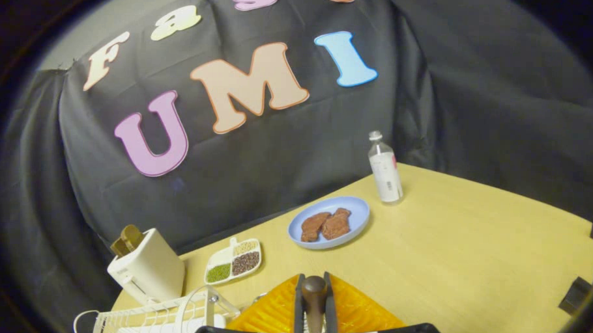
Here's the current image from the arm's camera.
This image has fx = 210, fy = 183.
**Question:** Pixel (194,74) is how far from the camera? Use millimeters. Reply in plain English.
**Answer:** The depth of pixel (194,74) is 657 mm.

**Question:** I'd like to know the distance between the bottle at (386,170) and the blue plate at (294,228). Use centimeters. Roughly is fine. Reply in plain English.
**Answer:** As the crow flies, the bottle at (386,170) to the blue plate at (294,228) is 28 cm.

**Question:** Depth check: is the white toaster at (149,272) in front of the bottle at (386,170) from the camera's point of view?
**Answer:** Yes

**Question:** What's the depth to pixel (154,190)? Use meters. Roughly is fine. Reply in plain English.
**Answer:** Measured from the camera, pixel (154,190) is 0.69 m away.

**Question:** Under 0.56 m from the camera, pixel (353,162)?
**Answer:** No

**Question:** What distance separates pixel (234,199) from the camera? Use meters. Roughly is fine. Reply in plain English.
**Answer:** In this image, the depth of pixel (234,199) is roughly 0.77 m.

